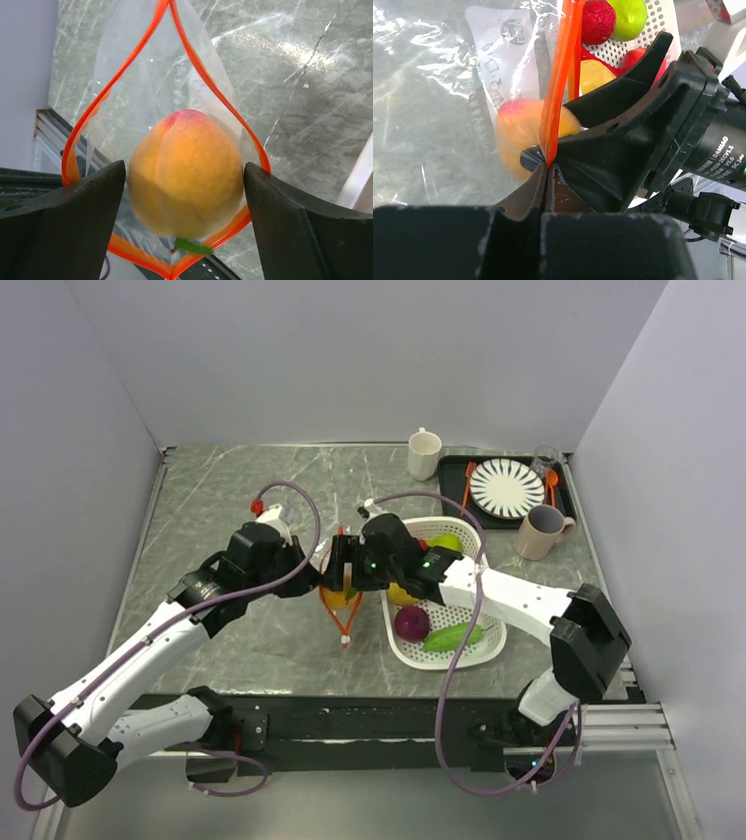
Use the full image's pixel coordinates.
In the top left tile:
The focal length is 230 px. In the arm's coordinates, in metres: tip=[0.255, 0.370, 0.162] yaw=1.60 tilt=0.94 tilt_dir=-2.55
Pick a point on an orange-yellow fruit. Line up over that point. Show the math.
Orange-yellow fruit: pixel (187, 193)
Spot straight below the gripper: (182, 167)
Error right in the picture ~ 0.018 m
Error up in the picture ~ -0.008 m
Picture right, in the arm's axes = (cos(yaw), sin(yaw)) = (cos(1.60), sin(1.60)) = (-0.029, 1.000)
Picture up, in the arm's axes = (-sin(yaw), cos(yaw)) = (-1.000, -0.029)
Move = error right * picture right + error up * picture up = 0.018 * (-0.029, 1.000) + (-0.008) * (-1.000, -0.029) = (0.007, 0.018) m
Target = tip + move = (0.255, 0.370) + (0.007, 0.018) = (0.262, 0.388) m
Length of the move = sqrt(0.007**2 + 0.018**2) = 0.019 m
Already lined up (within 0.02 m)? 0.019 < 0.02, so yes
